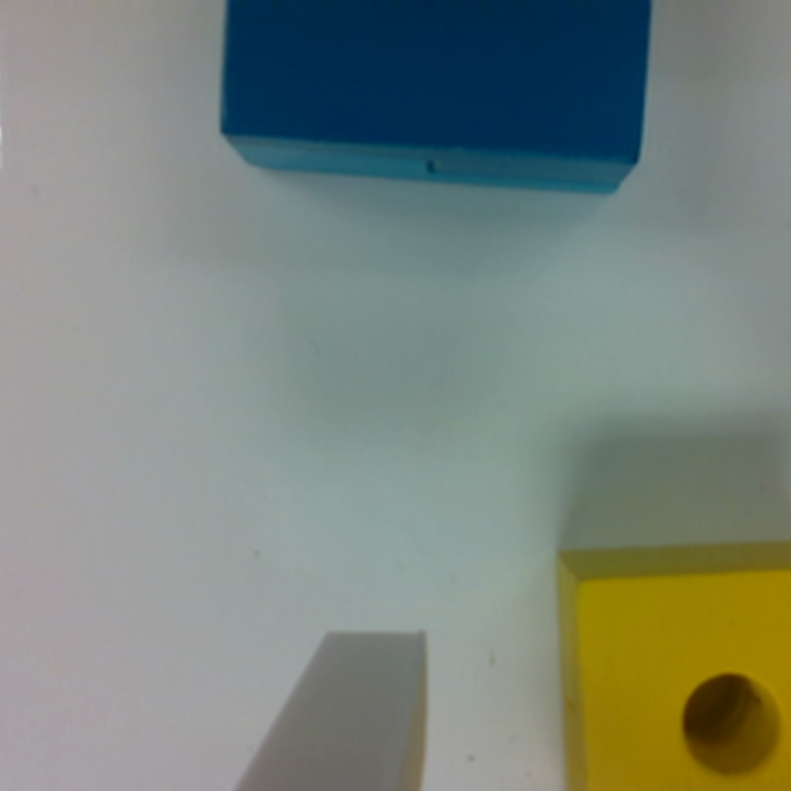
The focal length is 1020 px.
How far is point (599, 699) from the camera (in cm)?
15.7
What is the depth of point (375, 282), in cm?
18.5
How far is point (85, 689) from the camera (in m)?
0.18
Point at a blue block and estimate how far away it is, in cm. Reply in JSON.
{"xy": [435, 78], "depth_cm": 15.5}
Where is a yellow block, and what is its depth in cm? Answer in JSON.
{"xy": [719, 665], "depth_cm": 15.8}
